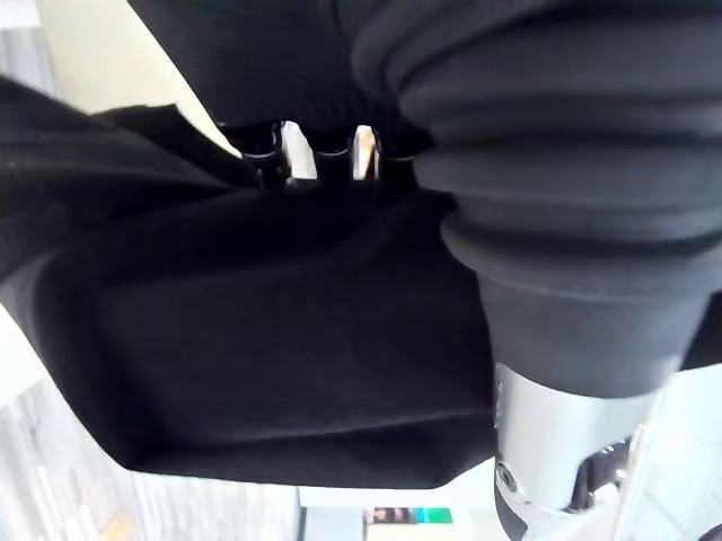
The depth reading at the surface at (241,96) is seven centimetres.
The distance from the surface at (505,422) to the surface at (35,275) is seventeen centimetres.
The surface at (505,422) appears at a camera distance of eight centimetres.
